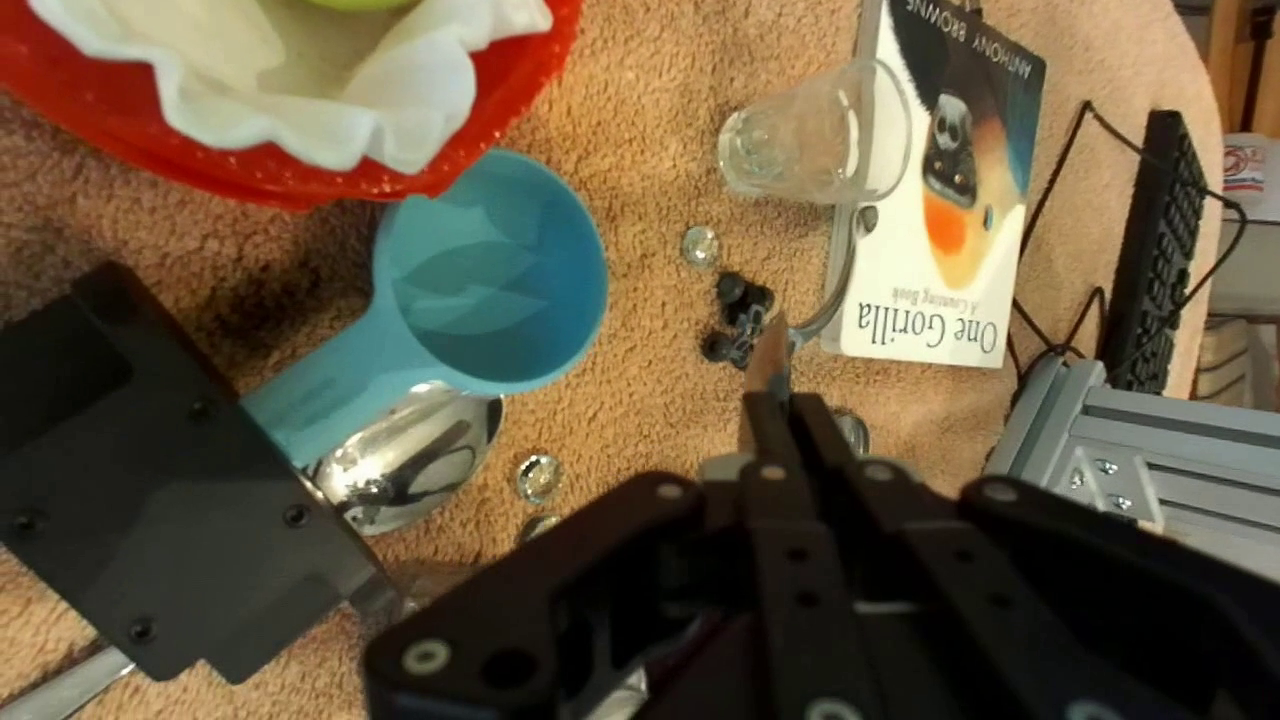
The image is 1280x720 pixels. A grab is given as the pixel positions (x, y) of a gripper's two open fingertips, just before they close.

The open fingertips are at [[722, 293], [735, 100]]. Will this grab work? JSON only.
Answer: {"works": false, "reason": "misses"}

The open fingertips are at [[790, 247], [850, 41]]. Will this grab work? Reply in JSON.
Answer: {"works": true}

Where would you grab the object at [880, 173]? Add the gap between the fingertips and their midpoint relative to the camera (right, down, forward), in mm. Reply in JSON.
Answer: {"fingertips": [[812, 43], [825, 231]], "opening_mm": 72, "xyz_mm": [69, -88, 291]}

